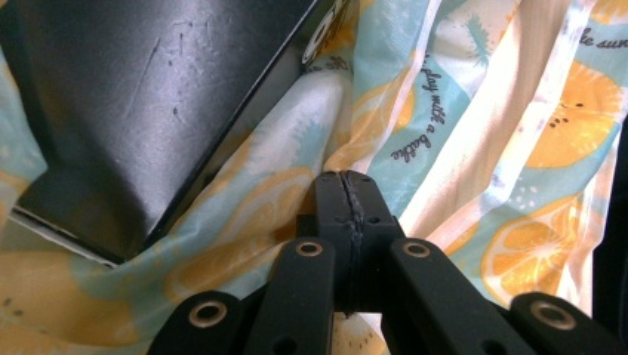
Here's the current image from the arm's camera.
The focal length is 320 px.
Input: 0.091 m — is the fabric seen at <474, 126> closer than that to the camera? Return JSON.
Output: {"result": false}
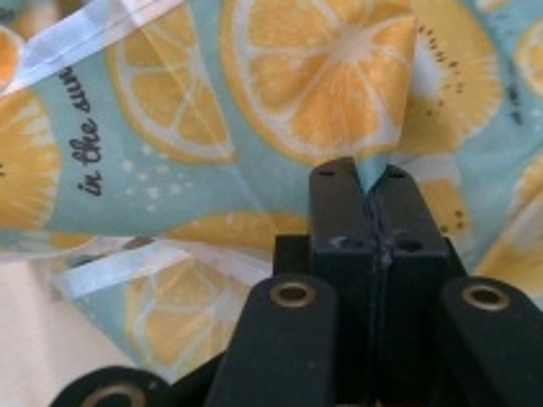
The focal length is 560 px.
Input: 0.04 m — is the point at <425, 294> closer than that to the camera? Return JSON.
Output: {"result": false}
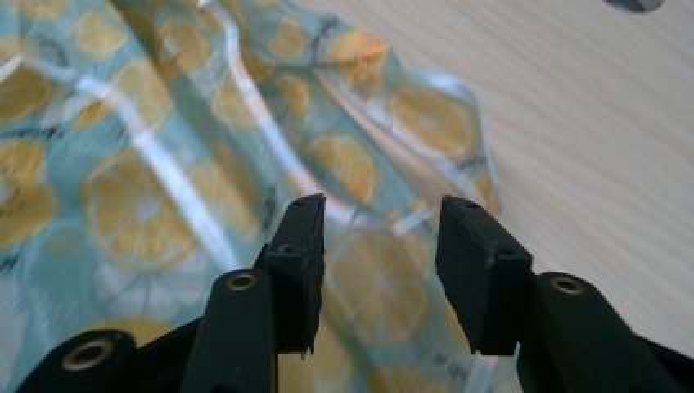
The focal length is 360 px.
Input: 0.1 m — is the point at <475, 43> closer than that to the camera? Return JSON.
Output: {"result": false}
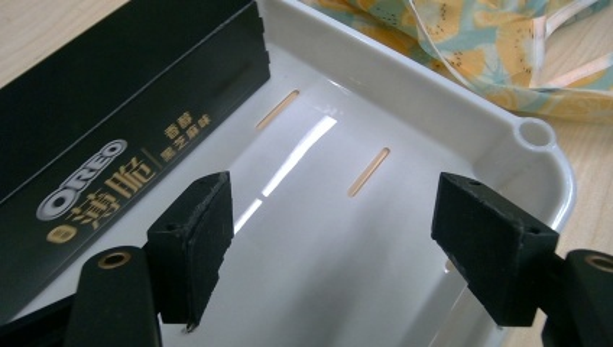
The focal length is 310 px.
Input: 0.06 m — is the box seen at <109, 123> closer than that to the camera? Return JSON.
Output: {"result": false}
